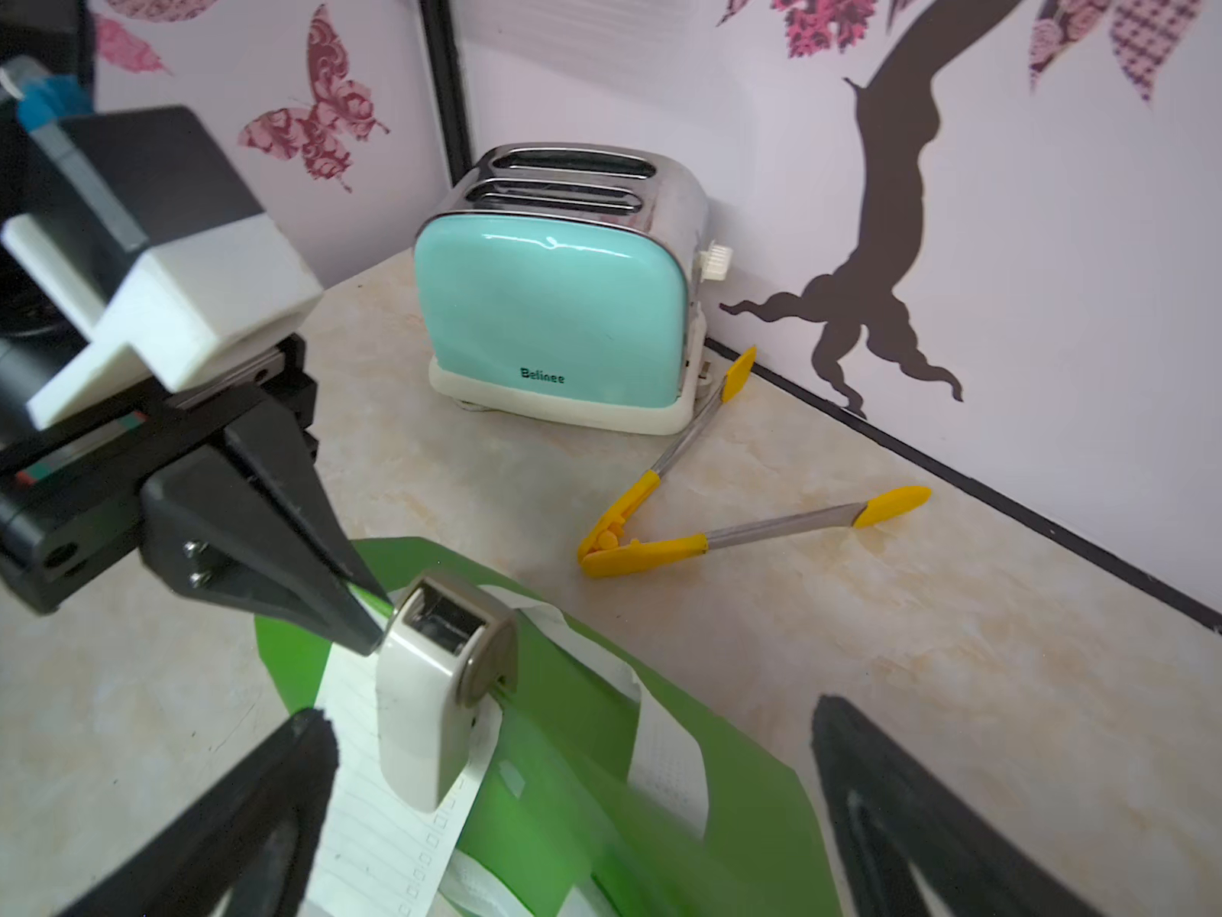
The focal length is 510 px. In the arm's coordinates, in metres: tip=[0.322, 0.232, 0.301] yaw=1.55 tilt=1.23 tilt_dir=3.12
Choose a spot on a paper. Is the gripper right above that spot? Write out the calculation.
Paper: at (389, 845)
Going straight down, the gripper lands at: (576, 903)
Offset right in the picture ≈ -0.071 m
Offset up in the picture ≈ 0.004 m
Picture right, in the arm's axes = (cos(yaw), sin(yaw)) = (cos(1.55), sin(1.55)) = (0.021, 1.000)
Picture up, in the arm's axes = (-sin(yaw), cos(yaw)) = (-1.000, 0.021)
Move = offset right * picture right + offset up * picture up = -0.071 * (0.021, 1.000) + 0.004 * (-1.000, 0.021) = (-0.005, -0.071) m
Goal = tip + move = (0.322, 0.232) + (-0.005, -0.071) = (0.317, 0.161) m
Length of the move = sqrt((-0.005)^2 + (-0.071)^2) = 0.071 m
Lined up (within 0.02 m)? 0.071 >= 0.02, so no
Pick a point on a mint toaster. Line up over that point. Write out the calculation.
Mint toaster: at (562, 259)
Going straight down, the gripper lands at: (576, 903)
Offset right in the picture ≈ -0.012 m
Offset up in the picture ≈ 0.352 m
Picture right, in the arm's axes = (cos(yaw), sin(yaw)) = (cos(1.55), sin(1.55)) = (0.021, 1.000)
Picture up, in the arm's axes = (-sin(yaw), cos(yaw)) = (-1.000, 0.021)
Move = offset right * picture right + offset up * picture up = -0.012 * (0.021, 1.000) + 0.352 * (-1.000, 0.021) = (-0.352, -0.005) m
Goal = tip + move = (0.322, 0.232) + (-0.352, -0.005) = (-0.030, 0.227) m
Length of the move = sqrt((-0.352)^2 + (-0.005)^2) = 0.352 m
Lined up before moving (within 0.02 m)? 0.352 >= 0.02, so no
